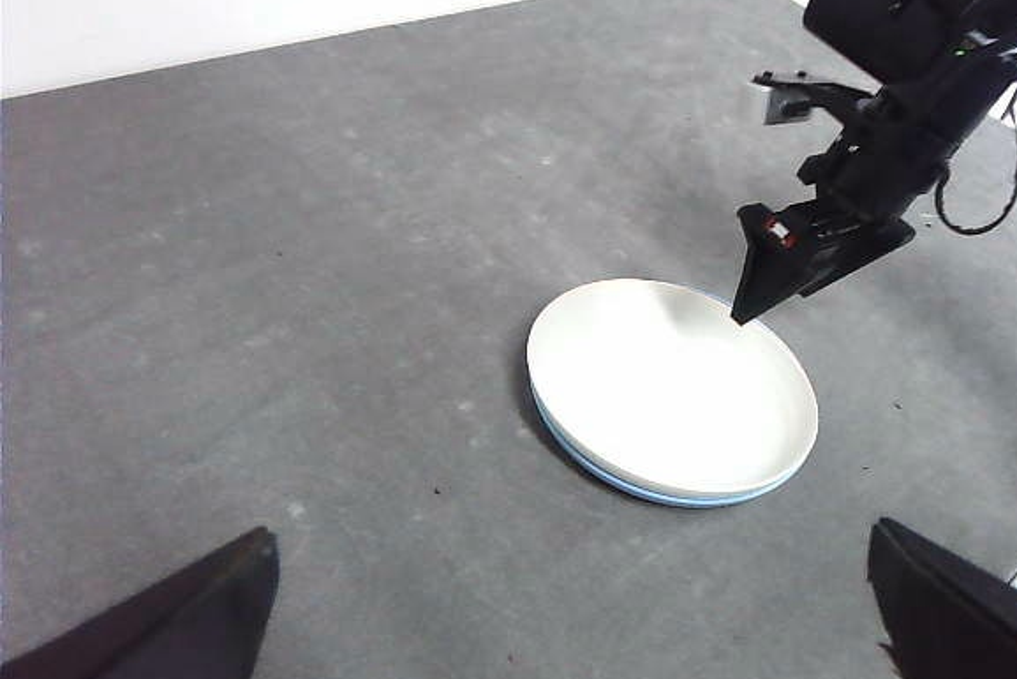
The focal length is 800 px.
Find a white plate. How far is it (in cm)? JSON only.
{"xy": [688, 406], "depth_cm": 55.4}
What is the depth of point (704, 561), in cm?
48.2
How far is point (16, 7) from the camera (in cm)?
64.0
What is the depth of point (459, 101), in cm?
78.8
